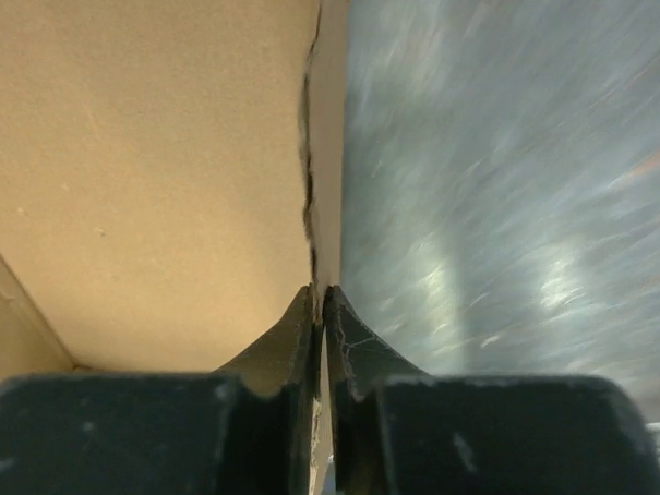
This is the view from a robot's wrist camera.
Give the 3D distance separating the point at (241, 272) and the point at (155, 407).
a) 199 mm b) 333 mm c) 933 mm d) 557 mm
a
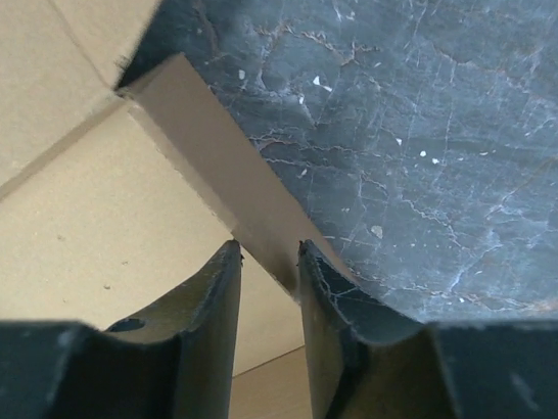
Give the 3D distance separating the point at (178, 154) and the point at (377, 322).
a) 34 mm b) 52 mm c) 77 mm
c
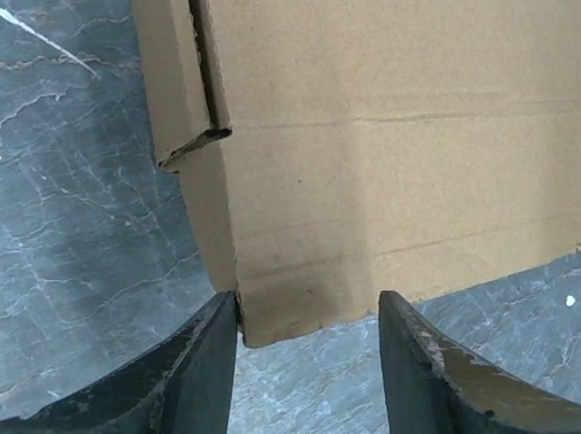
Give the 3D distance separating the point at (44, 367) and the point at (391, 50).
a) 308 mm b) 588 mm c) 1123 mm d) 161 mm
d
